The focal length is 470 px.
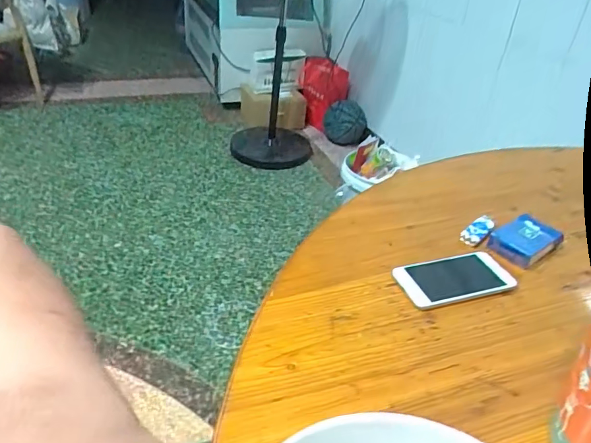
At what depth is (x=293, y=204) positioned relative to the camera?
2.006 m

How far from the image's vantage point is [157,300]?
1.520 m

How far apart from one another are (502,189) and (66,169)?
184.4 cm

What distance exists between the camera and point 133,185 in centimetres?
208.9

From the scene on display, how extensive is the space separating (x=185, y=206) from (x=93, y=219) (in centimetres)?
36.0

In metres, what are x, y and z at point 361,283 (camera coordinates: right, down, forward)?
(0.075, 0.070, 0.528)

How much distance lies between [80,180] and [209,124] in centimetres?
91.6

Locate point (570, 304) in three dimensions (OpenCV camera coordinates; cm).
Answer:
(30.7, 9.3, 52.3)

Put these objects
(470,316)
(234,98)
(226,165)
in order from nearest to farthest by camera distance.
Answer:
(470,316) → (226,165) → (234,98)

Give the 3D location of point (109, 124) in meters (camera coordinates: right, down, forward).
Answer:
(-0.979, -0.508, 2.462)

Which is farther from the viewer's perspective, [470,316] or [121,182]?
[121,182]

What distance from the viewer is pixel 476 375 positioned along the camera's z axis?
0.437 metres

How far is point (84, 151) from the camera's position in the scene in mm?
2305

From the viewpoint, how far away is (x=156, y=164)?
2.290 meters

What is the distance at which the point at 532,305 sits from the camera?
517 millimetres

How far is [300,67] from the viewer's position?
259.3 centimetres

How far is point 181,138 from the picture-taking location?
2.623 meters

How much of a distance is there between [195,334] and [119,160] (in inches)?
45.54

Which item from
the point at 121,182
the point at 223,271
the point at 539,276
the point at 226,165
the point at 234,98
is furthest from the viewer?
the point at 234,98

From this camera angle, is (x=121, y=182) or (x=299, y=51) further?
(x=299, y=51)

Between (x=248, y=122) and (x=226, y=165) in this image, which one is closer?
(x=226, y=165)

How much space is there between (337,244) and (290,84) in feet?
7.011

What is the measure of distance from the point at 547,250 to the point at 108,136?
7.627ft
